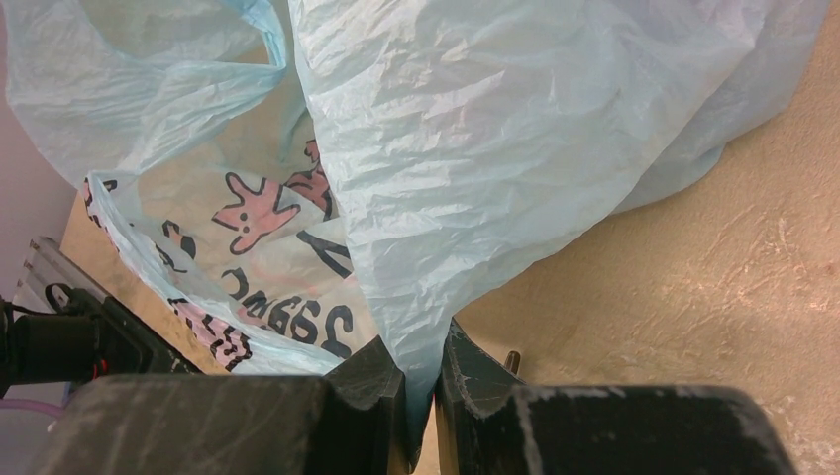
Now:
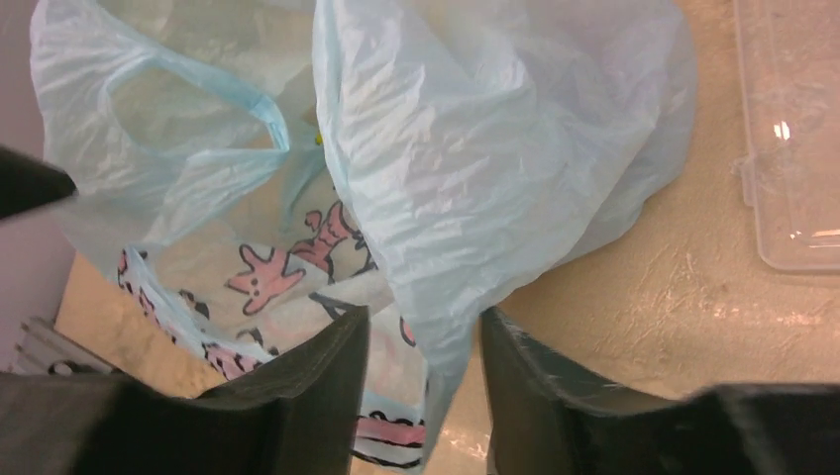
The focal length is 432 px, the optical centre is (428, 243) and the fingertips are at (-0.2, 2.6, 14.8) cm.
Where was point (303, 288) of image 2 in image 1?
[295, 226]
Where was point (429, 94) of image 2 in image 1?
out of view
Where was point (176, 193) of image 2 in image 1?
[153, 111]
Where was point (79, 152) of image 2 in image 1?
[47, 53]
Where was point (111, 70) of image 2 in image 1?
out of view
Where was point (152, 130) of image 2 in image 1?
[129, 29]
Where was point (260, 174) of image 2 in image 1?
[250, 95]
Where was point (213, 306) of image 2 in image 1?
[199, 241]
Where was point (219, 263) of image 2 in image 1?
[206, 193]
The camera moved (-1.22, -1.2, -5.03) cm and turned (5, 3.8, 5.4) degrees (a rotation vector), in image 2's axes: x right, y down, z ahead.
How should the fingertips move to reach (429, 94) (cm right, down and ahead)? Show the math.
Same point in image 1: out of view, so can't triangulate
Depth by eye ≈ 13.7 cm
Right of the camera = (x - centre x) * depth / focal length = (429 - 428) * 13.7 / 432 = 0.0 cm
Down from the camera = (y - centre y) * depth / focal length = (94 - 243) * 13.7 / 432 = -4.7 cm
Offset = (right, down, depth) - fingertips = (0.0, -4.7, 13.7) - (-0.2, 2.6, 14.8) = (0.2, -7.3, -1.1) cm
Would closing now pinch that exact spot? no
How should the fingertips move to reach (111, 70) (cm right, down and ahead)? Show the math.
Same point in image 1: out of view, so can't triangulate
Depth by eye ≈ 25.0 cm
Right of the camera ≈ -18.6 cm
Down from the camera ≈ -10.2 cm
Offset = (right, down, depth) - fingertips = (-18.6, -10.2, 25.0) - (-0.2, 2.6, 14.8) = (-18.4, -12.8, 10.2) cm
Would closing now pinch that exact spot? no
